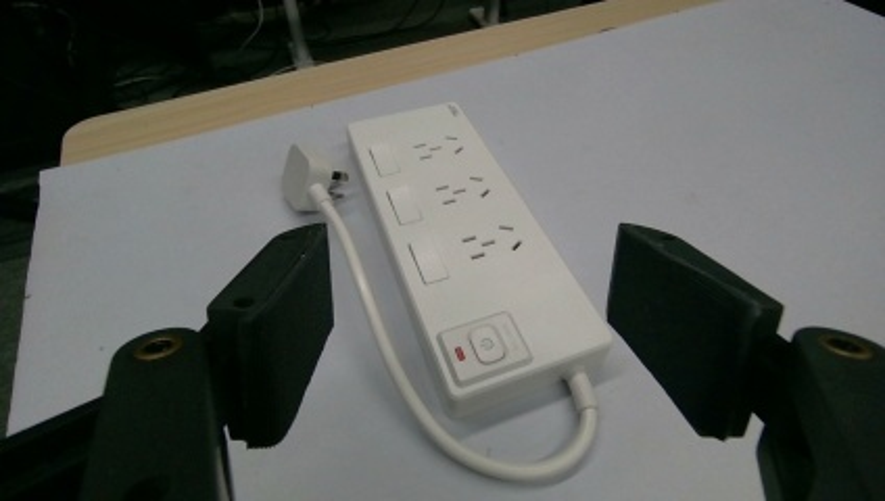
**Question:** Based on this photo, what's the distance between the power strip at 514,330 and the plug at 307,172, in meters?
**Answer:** 0.159

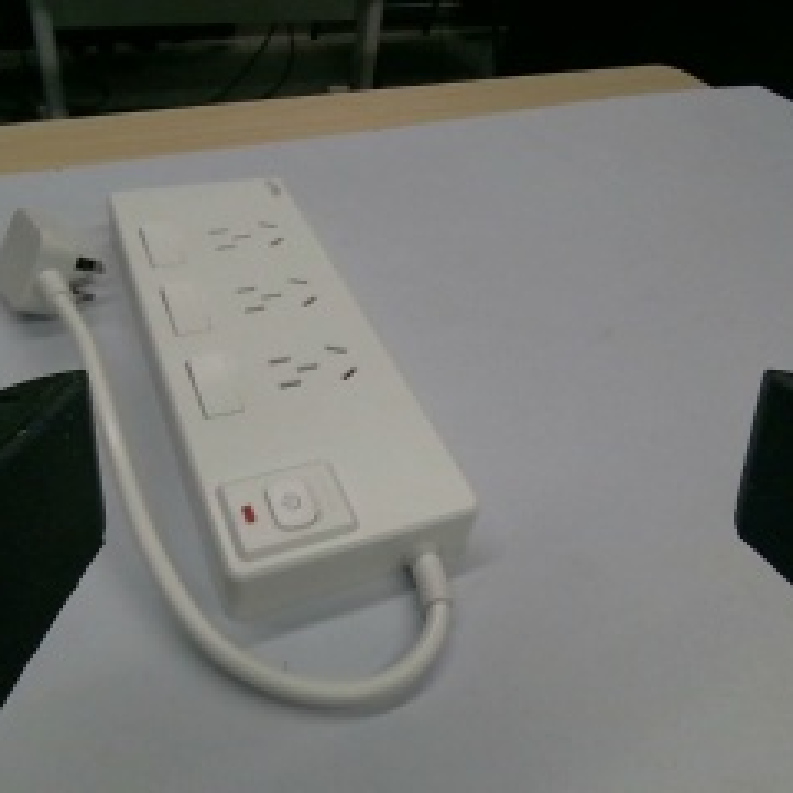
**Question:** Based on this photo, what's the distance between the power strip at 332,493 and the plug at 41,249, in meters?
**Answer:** 0.158

